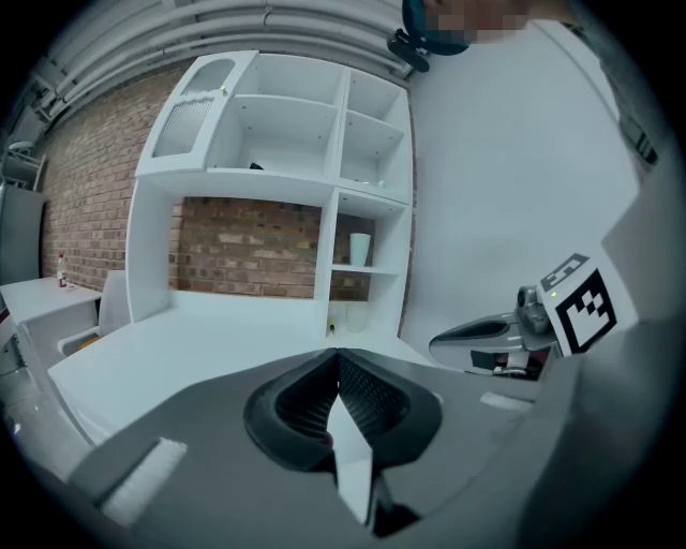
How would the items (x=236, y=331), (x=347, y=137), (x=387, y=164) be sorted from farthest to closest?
1. (x=387, y=164)
2. (x=347, y=137)
3. (x=236, y=331)

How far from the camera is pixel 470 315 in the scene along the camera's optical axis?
1.956 feet

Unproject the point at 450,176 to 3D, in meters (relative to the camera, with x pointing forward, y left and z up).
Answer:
(0.682, -0.582, 0.508)

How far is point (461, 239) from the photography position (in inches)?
25.84

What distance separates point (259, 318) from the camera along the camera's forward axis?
24.59 inches

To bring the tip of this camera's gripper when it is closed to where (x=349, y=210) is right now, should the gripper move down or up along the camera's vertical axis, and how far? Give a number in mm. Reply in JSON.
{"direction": "up", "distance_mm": 316}

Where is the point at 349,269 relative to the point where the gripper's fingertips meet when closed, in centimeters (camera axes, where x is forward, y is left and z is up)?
(40.2, -2.2, 6.2)

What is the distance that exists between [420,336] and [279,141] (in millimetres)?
1273

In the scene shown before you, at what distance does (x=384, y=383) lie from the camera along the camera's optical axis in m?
0.065

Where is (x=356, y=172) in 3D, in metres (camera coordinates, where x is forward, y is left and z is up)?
(0.720, -0.079, 0.495)

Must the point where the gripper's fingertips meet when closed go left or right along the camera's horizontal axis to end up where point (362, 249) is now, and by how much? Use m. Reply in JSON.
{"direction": "right", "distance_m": 0.077}

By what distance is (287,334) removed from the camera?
0.531 m

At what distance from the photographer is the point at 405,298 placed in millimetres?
996

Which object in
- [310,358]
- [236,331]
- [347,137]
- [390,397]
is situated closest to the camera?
[390,397]

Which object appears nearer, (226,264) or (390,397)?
(390,397)

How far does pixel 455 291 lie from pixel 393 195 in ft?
1.756

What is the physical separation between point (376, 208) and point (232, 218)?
64.8 centimetres

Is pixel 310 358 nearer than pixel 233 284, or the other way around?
pixel 310 358

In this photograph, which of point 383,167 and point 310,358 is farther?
point 383,167

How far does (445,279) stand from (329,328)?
622 millimetres

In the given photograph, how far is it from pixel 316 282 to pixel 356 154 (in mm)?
651

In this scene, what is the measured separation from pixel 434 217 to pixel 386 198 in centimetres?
47.1

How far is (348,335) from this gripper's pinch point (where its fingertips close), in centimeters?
47.9

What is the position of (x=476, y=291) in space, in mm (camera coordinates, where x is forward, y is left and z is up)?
(577, -589, -81)

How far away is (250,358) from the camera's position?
361 millimetres

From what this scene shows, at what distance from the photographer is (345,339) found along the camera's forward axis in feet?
1.725

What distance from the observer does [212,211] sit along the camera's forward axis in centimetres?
62.0
